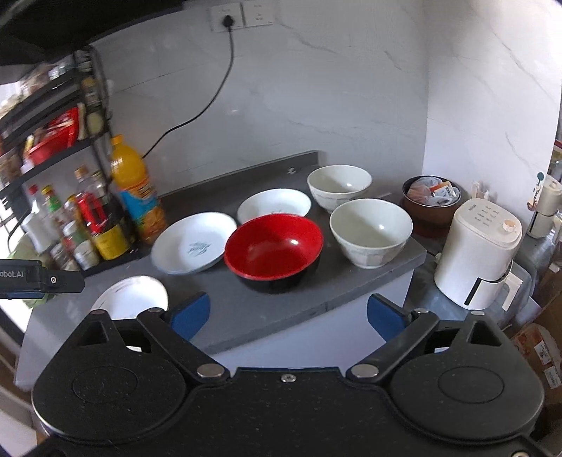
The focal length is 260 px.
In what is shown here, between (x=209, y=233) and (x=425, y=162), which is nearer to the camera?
(x=209, y=233)

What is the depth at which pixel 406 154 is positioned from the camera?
1025 mm

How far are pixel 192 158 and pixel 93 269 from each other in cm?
42.9

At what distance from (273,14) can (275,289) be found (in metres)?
0.72

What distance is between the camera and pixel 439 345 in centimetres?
7.5

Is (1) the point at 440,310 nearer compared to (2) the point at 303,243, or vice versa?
(2) the point at 303,243

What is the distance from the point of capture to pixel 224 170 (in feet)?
2.55

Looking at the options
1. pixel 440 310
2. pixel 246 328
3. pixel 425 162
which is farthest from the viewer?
pixel 425 162

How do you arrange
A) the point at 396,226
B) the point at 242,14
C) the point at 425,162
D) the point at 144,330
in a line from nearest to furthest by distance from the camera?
the point at 144,330 < the point at 396,226 < the point at 242,14 < the point at 425,162

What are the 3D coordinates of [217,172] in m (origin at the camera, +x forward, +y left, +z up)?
(0.773, 0.222, 0.187)

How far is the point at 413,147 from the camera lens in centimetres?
102.2

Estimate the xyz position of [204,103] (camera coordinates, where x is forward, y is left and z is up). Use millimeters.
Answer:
(642, 239, 363)

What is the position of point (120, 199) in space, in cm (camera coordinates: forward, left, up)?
(56.8, 43.4, 8.6)

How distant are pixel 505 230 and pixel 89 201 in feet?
3.35

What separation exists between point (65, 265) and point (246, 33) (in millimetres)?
809

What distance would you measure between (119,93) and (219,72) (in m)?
0.29

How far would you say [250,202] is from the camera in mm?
666

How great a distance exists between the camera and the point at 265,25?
0.56m

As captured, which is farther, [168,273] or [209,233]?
[209,233]

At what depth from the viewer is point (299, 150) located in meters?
0.84

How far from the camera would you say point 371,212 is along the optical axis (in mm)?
520

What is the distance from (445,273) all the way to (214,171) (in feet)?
2.48

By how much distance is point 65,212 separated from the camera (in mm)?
504
